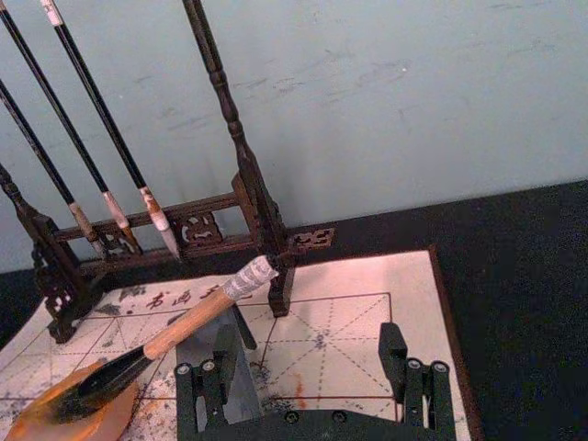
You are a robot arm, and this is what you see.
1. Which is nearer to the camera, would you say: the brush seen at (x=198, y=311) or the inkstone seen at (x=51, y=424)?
the brush
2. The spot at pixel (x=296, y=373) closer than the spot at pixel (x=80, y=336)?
yes
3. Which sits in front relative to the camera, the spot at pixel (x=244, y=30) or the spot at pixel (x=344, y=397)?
the spot at pixel (x=344, y=397)
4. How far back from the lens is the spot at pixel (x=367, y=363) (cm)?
25.5 cm
